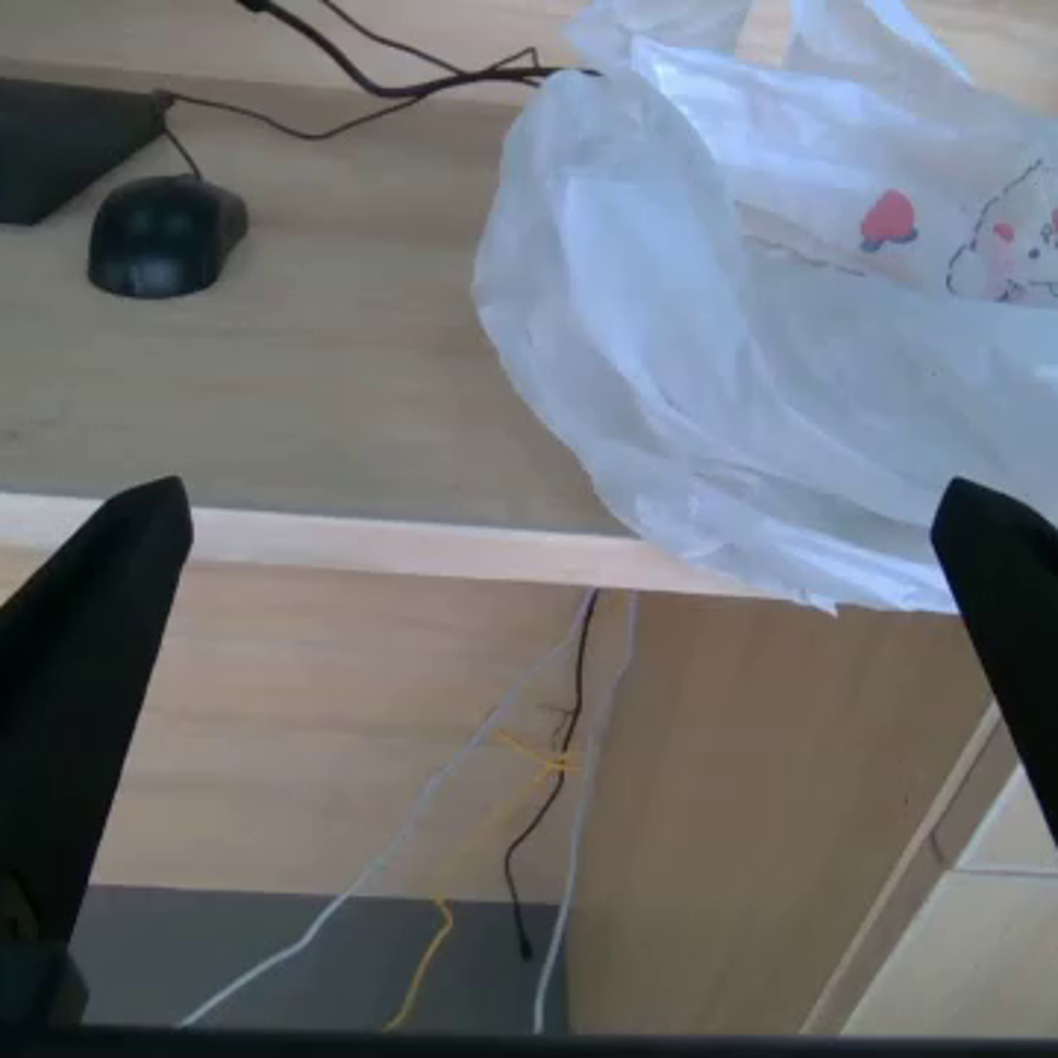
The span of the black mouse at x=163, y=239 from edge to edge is 6cm.
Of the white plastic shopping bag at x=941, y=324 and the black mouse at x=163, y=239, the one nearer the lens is the white plastic shopping bag.
